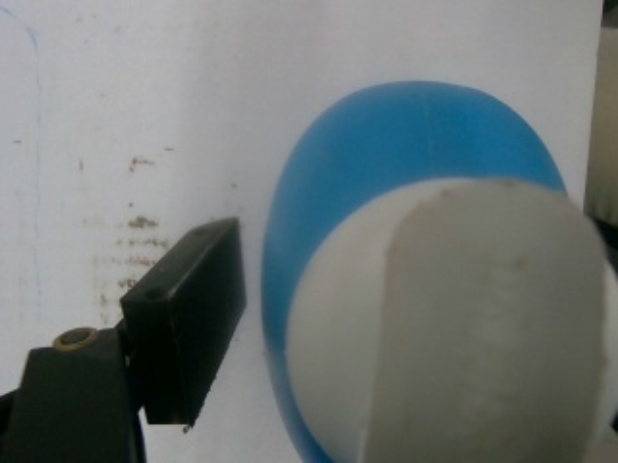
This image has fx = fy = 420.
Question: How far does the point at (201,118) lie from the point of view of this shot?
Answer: ~9.2 inches

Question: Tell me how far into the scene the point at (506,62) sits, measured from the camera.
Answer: ~8.2 inches

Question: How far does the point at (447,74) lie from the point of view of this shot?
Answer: ~8.4 inches

